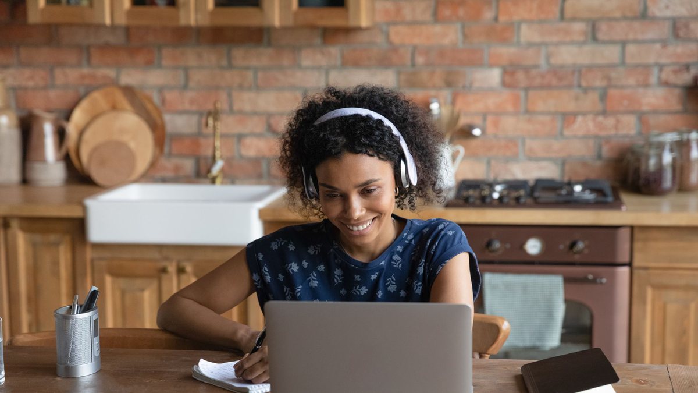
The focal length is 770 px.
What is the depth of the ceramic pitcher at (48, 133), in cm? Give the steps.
Opposite edges: (48, 111), (48, 163)
True size ≈ 20.6 cm
Size in pixels = 163 - 111 = 52 px
Distance = focal length * true size / size in pixels = 770 * 20.6 / 52 = 305.0 cm
